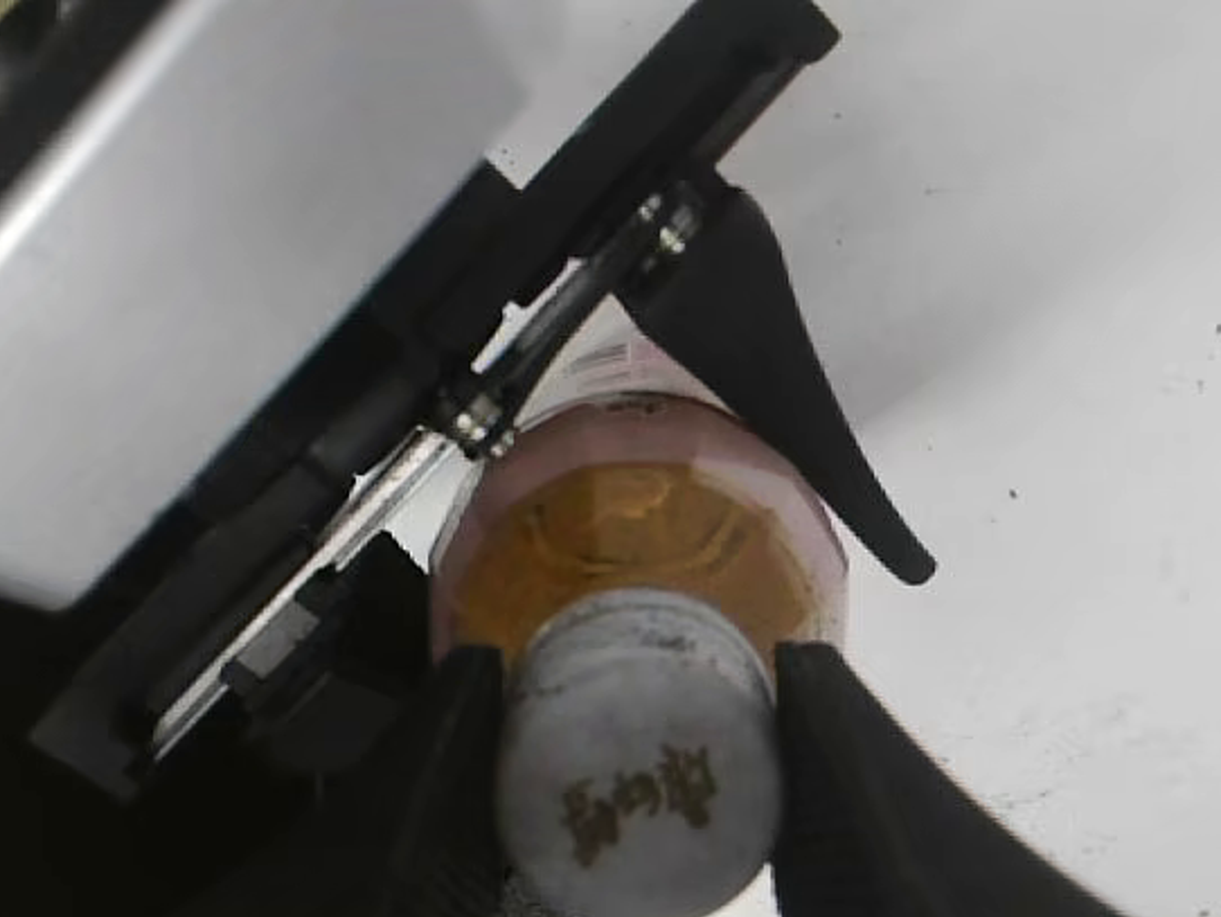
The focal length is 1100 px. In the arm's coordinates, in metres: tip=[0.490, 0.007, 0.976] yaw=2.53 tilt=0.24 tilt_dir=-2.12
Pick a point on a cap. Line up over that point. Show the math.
Cap: at (643, 785)
Spot straight below the gripper: (643, 731)
Error right in the picture ≈ 0.000 m
Error up in the picture ≈ 0.002 m
Picture right, in the arm's axes = (cos(yaw), sin(yaw)) = (cos(2.53), sin(2.53)) = (-0.819, 0.574)
Picture up, in the arm's axes = (-sin(yaw), cos(yaw)) = (-0.574, -0.819)
Move = error right × picture right + error up × picture up = 0.000 × (-0.819, 0.574) + 0.002 × (-0.574, -0.819) = (-0.001, -0.002) m
Target = tip + move = (0.490, 0.007) + (-0.001, -0.002) = (0.489, 0.005) m
Distance to move = √((-0.001)² + (-0.002)²) = 0.002 m
Lined up to begin with (within 0.02 m)? 0.002 < 0.02, so yes
